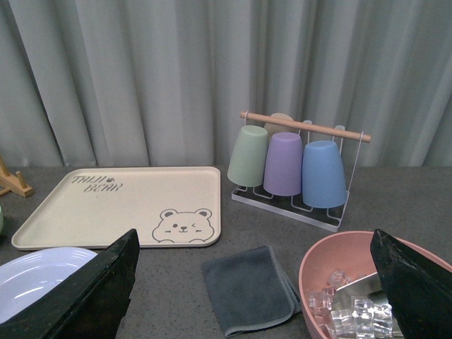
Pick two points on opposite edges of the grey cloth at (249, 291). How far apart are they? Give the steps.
Actual size ~ 12.1 cm
Endpoints: (210, 302), (289, 280)
Apparent size = sqrt((289 - 210)**2 + (302 - 280)**2) = 82 px
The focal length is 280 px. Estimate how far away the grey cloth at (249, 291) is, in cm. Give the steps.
Distance = focal length * actual size / apparent size = 280 * 12.1 / 82 = 41.3 cm
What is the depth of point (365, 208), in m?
0.60
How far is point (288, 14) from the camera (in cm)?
60.4
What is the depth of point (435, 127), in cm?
71.3
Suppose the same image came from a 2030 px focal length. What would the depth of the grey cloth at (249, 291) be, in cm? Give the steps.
Distance = focal length * actual size / apparent size = 2030 * 12.1 / 82 = 299.5 cm
